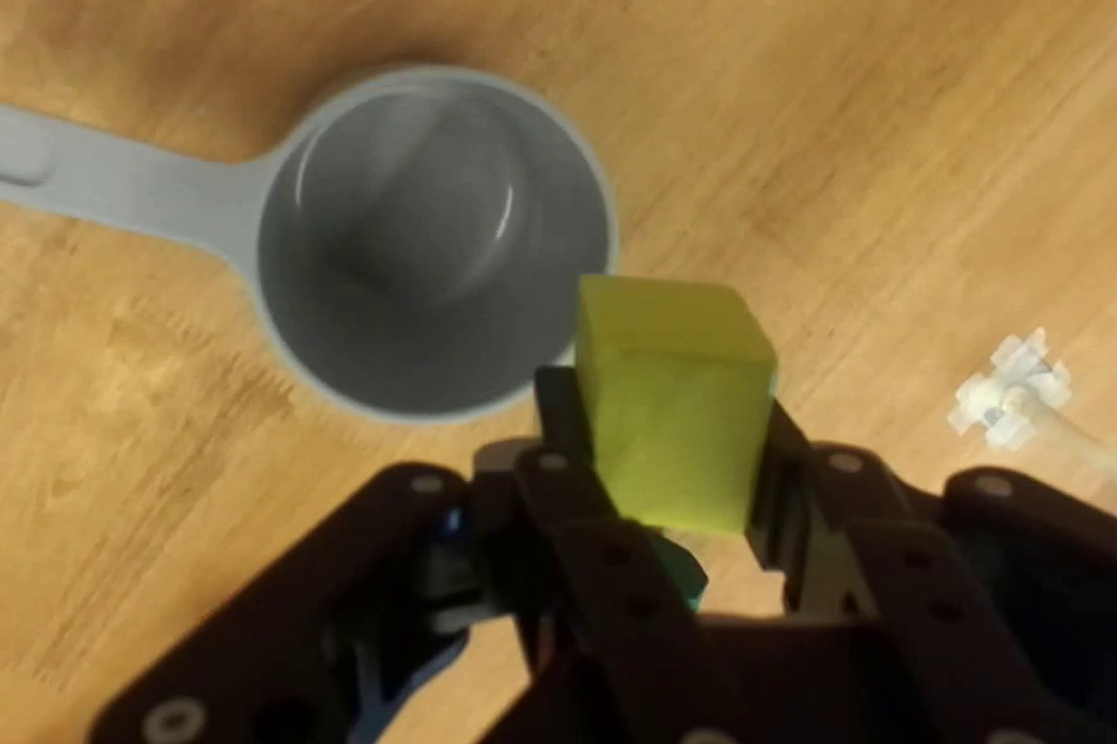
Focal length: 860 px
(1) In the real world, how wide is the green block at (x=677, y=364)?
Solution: ~3.0 centimeters
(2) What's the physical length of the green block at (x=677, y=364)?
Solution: ~4.6 centimeters
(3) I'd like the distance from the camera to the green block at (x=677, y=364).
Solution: ~13.6 centimeters
